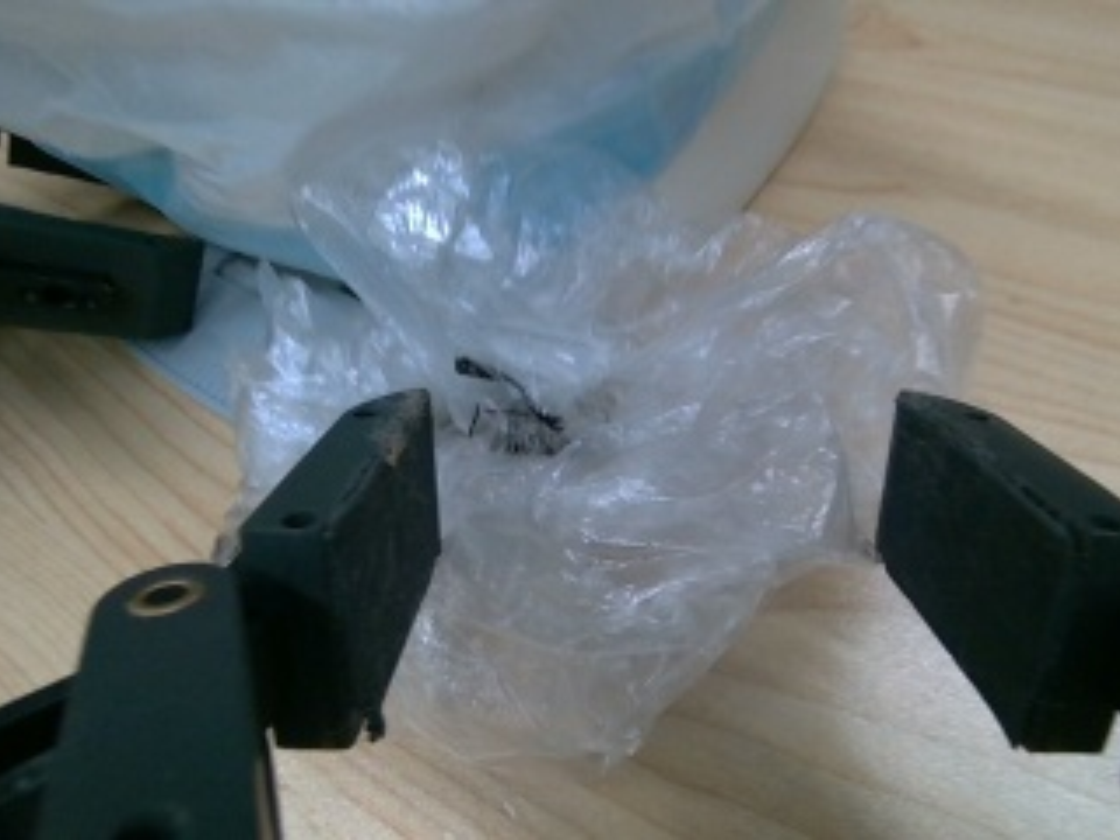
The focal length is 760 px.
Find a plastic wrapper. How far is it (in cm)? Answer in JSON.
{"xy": [663, 362], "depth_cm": 11.4}
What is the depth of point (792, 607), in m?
0.137
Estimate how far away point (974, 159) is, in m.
0.193
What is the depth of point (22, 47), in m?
0.109
